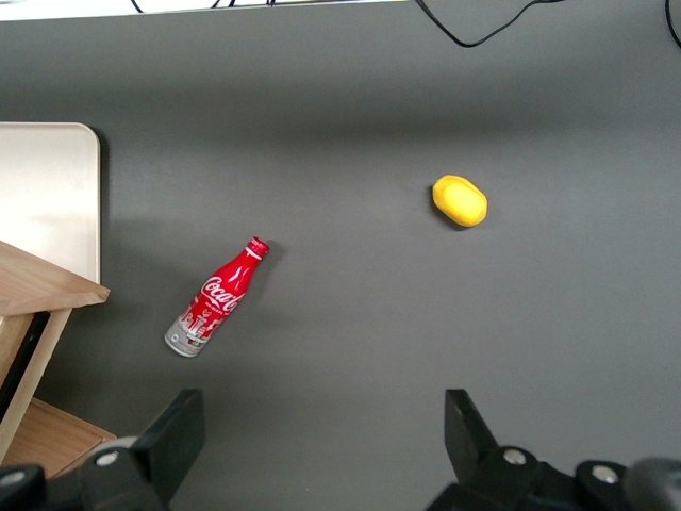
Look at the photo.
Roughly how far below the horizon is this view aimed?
around 88°
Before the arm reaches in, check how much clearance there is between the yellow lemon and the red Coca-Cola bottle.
around 23.7cm
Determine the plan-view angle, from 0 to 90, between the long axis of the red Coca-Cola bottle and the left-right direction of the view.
around 50°
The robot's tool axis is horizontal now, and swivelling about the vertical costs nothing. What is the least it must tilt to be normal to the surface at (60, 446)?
around 2°
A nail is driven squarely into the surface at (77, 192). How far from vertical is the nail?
around 0°
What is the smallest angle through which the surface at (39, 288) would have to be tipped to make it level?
around 88°
